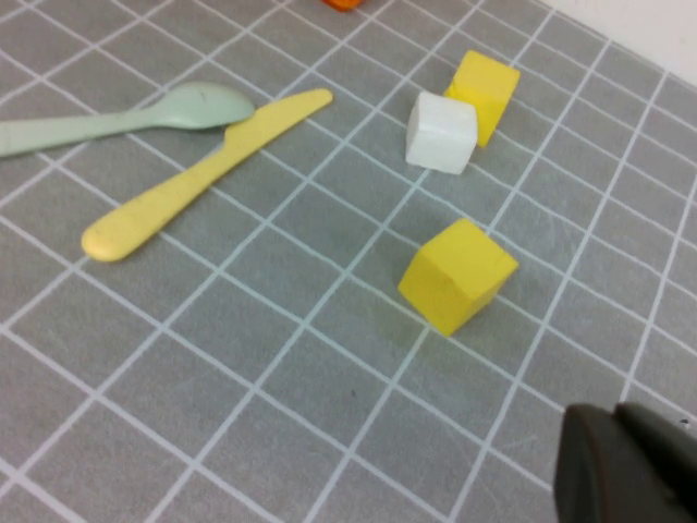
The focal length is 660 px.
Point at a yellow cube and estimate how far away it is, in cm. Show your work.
Position in the image: (459, 271)
Edges: (419, 311), (490, 239)
Span in pixels = √((490 - 419)² + (311 - 239)²) = 101 px
True span ≈ 4.8 cm
Distance = focal length × true span / span in pixels = 660 × 4.8 / 101 = 31.4 cm
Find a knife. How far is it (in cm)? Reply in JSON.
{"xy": [134, 222], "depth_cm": 30.5}
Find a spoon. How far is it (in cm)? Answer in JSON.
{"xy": [197, 104], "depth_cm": 35.7}
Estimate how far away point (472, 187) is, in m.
0.385
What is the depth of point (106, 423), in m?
0.260
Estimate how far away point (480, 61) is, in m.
0.399
